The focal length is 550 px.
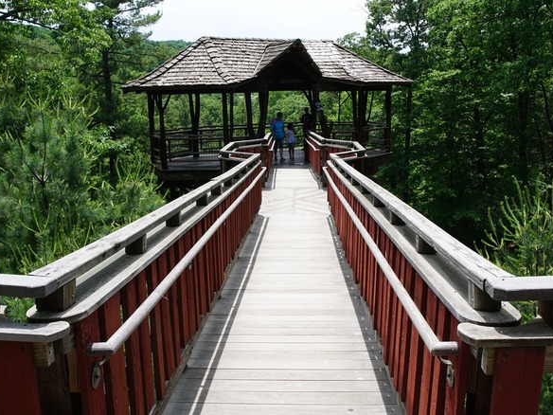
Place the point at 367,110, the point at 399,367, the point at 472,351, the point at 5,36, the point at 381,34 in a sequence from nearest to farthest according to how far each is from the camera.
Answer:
the point at 472,351
the point at 399,367
the point at 5,36
the point at 381,34
the point at 367,110

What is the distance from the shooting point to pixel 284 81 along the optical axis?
20.5 metres

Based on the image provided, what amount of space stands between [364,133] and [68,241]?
1559cm

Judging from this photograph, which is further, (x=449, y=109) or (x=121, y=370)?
(x=449, y=109)

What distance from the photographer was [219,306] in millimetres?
5706

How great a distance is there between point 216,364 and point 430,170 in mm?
24955

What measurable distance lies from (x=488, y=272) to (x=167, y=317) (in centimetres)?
225

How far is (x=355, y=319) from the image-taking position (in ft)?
17.5

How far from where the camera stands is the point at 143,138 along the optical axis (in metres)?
38.5

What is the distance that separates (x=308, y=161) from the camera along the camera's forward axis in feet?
69.7

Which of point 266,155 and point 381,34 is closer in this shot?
point 266,155

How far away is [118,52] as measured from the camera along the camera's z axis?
36.1 m

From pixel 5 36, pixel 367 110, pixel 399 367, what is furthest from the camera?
pixel 367 110

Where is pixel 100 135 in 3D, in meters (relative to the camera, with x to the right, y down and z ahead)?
(-5.47, -2.23, 17.32)

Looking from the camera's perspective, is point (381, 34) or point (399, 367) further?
point (381, 34)

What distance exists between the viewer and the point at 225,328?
5134 mm

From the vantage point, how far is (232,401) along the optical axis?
3.79 meters

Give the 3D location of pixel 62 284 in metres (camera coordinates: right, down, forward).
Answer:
(-0.87, 0.31, 2.26)

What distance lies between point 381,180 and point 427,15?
10533mm

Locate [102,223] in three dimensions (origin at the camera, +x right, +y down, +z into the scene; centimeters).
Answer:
(-301, 27, 965)

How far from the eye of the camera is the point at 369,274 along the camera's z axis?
5.23m

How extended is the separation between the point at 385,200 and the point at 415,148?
25.6 m

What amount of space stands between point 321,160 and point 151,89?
6277 mm
